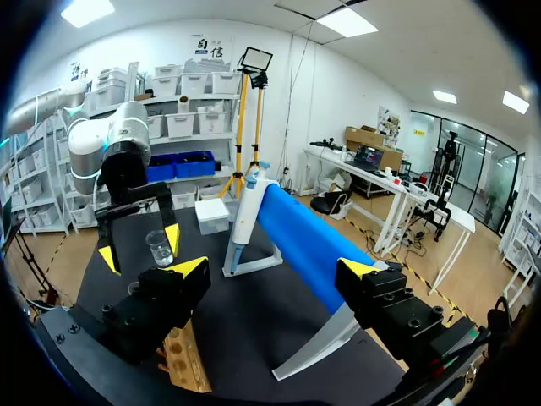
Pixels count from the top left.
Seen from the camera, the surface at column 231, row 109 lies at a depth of 198.9 centimetres.
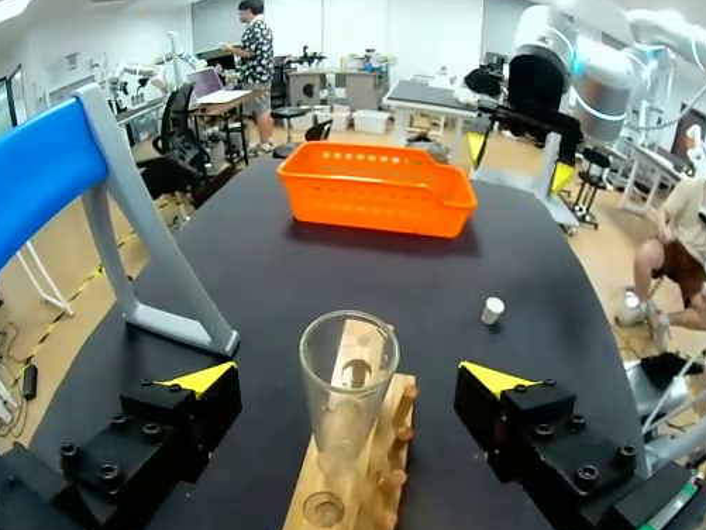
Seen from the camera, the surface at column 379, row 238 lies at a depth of 44.0 centimetres.
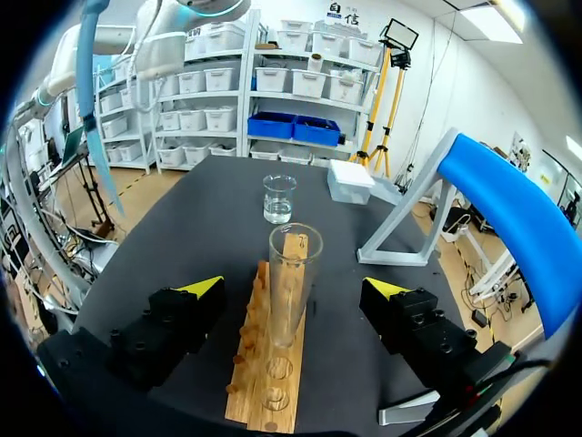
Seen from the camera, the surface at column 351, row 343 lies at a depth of 20.7 centimetres.
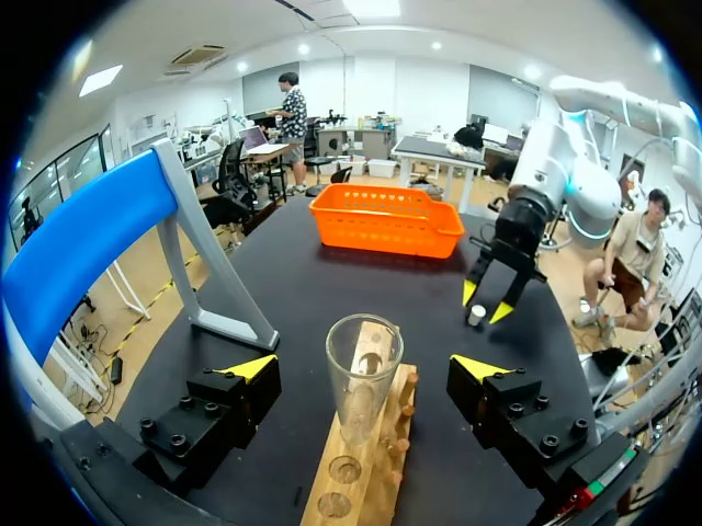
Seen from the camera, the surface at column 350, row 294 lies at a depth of 36.6 centimetres.
